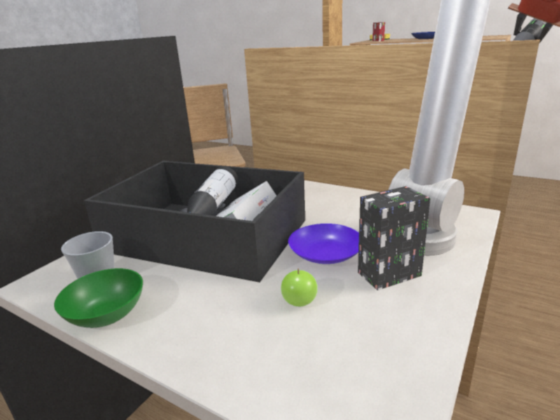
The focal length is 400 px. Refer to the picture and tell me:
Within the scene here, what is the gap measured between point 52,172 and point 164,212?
426mm

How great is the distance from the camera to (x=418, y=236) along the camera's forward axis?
66.7 centimetres

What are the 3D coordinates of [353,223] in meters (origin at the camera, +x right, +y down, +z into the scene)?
(0.168, 0.031, 0.906)

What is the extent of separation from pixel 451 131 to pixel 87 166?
2.882 ft

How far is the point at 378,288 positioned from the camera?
676mm

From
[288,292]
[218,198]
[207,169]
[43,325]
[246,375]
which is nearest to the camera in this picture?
[246,375]

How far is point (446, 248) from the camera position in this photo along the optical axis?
763 mm

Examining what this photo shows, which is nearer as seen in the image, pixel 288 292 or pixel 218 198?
pixel 288 292

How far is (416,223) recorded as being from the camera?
2.144 feet

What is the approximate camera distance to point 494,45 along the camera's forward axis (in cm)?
91.7

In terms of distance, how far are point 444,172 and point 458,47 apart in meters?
0.213

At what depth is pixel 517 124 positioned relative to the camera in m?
0.955

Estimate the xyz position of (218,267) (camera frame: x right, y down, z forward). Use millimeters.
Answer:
(-114, 107, 742)

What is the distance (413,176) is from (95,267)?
0.603 meters

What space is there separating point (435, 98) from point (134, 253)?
648 millimetres

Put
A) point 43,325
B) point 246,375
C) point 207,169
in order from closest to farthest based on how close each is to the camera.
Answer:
point 246,375
point 43,325
point 207,169

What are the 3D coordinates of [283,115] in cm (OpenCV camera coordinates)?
(1.0, -30.2, 128.1)

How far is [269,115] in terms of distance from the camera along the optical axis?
1306 millimetres

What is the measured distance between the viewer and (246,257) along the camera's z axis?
2.319 feet

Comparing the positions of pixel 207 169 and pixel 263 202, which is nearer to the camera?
pixel 263 202

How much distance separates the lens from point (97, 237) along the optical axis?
755 mm

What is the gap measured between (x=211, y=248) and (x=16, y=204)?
0.519 meters

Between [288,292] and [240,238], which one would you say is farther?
[240,238]
